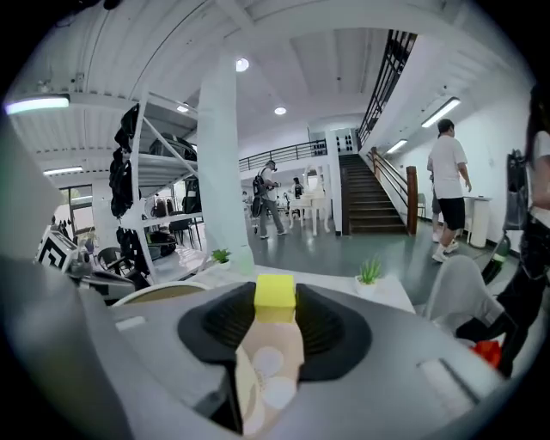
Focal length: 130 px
What's the additional depth of the spot at pixel x=226, y=138 compared with the spot at pixel x=185, y=290?
Answer: 67.8 centimeters
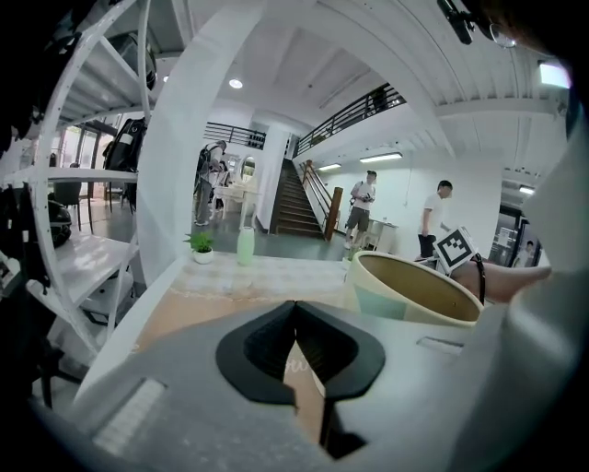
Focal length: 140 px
What's the additional depth of the spot at pixel x=344, y=135 compared with the spot at pixel x=265, y=251?
Answer: 91.8 centimeters
